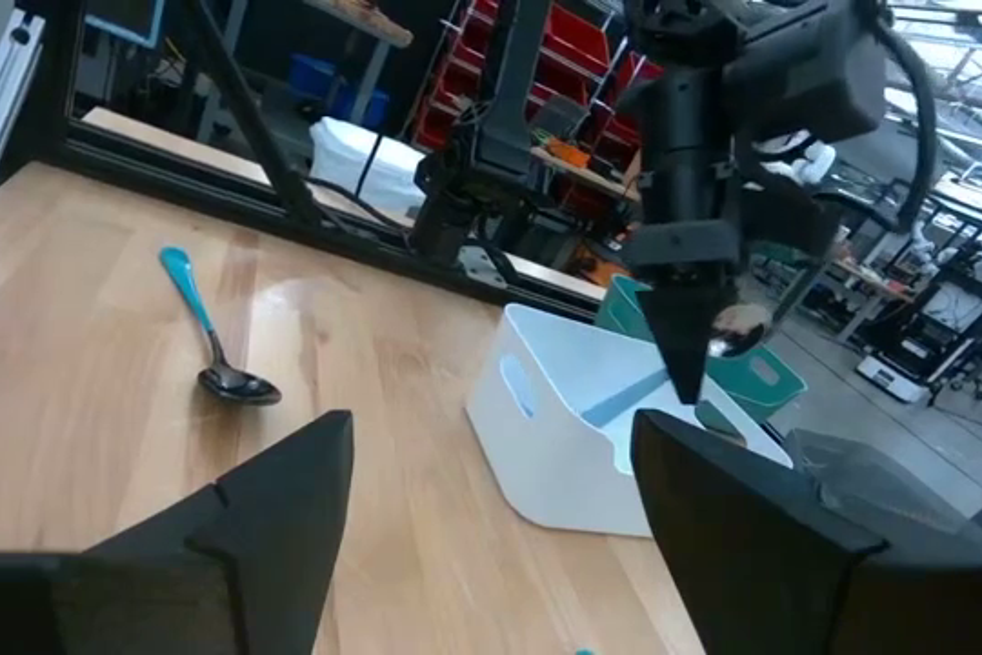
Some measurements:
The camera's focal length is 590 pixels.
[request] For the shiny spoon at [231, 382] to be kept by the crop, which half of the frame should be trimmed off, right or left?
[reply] right
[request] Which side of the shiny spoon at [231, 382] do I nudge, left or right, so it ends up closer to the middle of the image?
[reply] left
